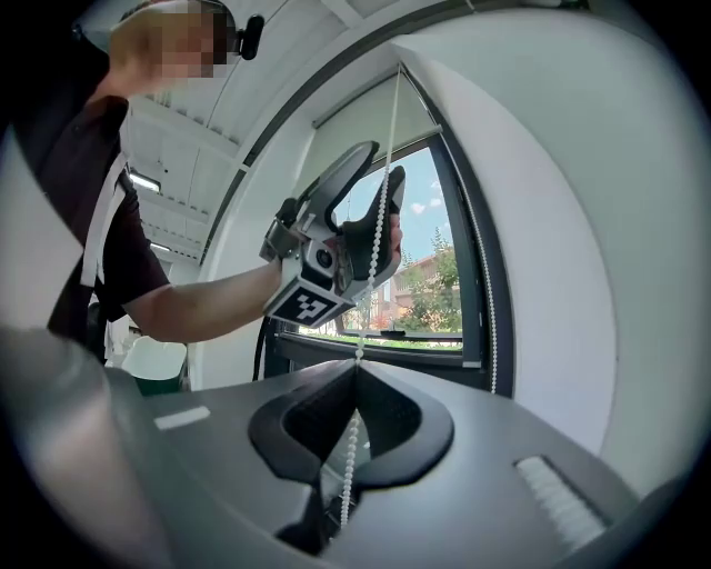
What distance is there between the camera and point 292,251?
6.24 inches

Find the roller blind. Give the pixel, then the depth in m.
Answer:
(356,128), 0.603 m

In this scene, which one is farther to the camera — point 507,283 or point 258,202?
point 258,202

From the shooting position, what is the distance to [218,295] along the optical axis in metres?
0.177

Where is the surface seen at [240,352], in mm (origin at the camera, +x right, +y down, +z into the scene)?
(-446, 262, 511)

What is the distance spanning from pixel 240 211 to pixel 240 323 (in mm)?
608

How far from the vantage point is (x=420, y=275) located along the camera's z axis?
55.3 cm

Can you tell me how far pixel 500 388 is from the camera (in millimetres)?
181

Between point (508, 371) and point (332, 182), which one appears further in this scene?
point (508, 371)

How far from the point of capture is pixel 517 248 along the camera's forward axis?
0.208m

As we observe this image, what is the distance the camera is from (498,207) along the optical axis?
0.766ft

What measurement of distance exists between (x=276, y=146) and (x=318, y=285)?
1.016 m

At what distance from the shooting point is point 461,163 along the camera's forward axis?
0.962ft

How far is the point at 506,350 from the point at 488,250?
0.530 ft

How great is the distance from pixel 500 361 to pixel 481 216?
0.809 feet

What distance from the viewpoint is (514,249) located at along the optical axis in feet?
0.688

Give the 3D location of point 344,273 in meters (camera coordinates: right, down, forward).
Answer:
(-0.018, -0.008, 0.173)

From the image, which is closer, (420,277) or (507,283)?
(507,283)
